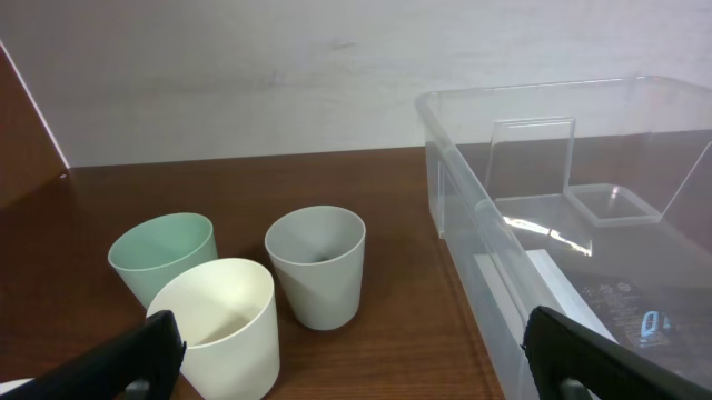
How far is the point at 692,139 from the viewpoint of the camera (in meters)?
0.36

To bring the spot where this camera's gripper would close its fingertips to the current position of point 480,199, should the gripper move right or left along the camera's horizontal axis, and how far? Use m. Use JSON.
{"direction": "right", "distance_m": 0.073}

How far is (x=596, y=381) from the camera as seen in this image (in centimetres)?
6.9

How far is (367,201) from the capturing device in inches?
18.86

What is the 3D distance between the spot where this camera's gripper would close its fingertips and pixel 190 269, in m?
0.19

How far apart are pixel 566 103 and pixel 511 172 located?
0.321 ft

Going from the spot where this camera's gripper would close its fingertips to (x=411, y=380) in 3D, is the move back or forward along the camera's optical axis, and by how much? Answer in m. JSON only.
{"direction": "forward", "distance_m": 0.166}

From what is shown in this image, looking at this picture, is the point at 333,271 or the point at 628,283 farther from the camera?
the point at 628,283

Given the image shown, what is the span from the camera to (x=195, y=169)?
23.87 inches

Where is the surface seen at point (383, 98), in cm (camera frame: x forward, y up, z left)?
(59.0, 16.8, -4.2)

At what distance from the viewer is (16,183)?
55.6 centimetres

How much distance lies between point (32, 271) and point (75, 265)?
1.74 inches

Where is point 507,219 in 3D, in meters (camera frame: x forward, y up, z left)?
(0.414, -0.021, -0.173)

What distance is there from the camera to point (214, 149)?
63.4 cm

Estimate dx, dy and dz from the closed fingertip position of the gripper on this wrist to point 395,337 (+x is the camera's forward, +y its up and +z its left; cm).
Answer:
(19.9, -7.7, -3.2)

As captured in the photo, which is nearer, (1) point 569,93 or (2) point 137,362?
(2) point 137,362

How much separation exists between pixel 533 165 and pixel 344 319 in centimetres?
30.4

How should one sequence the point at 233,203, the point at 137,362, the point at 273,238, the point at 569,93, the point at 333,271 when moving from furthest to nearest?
the point at 233,203 > the point at 569,93 > the point at 273,238 > the point at 333,271 > the point at 137,362

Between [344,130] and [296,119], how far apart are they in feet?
0.27

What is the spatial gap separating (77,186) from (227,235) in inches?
13.38

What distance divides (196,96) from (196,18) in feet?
0.38

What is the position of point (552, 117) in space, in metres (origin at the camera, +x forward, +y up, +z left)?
(0.417, 0.098, -0.226)

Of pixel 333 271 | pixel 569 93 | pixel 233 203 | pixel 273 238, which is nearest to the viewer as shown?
pixel 333 271

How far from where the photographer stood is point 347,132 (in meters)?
0.62

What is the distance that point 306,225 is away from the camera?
0.31 metres

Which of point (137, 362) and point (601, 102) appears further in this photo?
point (601, 102)

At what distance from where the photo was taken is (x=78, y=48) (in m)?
0.56
